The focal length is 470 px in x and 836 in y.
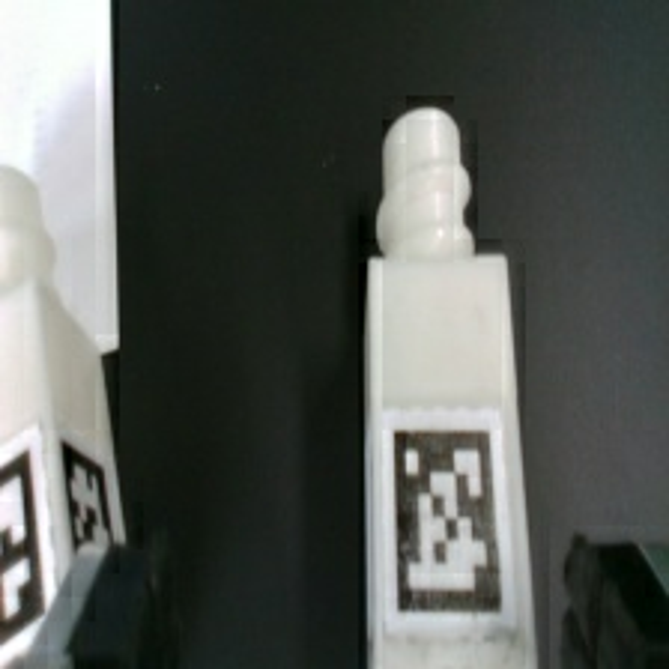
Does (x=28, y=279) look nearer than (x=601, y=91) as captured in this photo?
Yes

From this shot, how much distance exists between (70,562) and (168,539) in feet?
0.098

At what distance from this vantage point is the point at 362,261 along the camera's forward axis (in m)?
0.136

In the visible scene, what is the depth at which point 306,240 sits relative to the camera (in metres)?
0.137

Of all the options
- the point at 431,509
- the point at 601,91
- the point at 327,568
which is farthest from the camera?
the point at 601,91

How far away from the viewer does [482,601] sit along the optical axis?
0.087m

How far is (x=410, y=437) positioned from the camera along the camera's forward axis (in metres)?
0.094

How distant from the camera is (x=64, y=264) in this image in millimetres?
136

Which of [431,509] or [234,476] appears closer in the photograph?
[431,509]

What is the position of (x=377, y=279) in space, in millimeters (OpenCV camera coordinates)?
(8, -6, 100)

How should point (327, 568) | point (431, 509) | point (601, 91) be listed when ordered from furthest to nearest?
1. point (601, 91)
2. point (327, 568)
3. point (431, 509)

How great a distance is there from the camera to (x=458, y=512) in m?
0.091

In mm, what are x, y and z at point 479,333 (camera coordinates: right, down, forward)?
(29, 0, 97)

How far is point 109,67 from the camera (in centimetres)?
14.9

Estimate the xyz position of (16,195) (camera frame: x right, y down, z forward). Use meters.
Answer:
(-0.080, -0.019, 0.118)

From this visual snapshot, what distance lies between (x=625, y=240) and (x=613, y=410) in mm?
30

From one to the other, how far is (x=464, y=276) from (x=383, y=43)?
0.068 m

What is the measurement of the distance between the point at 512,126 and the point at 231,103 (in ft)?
0.282

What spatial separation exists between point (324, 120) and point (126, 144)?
0.060 m

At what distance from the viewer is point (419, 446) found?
0.093 meters

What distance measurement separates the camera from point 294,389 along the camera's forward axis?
0.421ft

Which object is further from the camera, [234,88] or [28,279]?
[234,88]

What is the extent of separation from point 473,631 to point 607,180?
0.094 meters
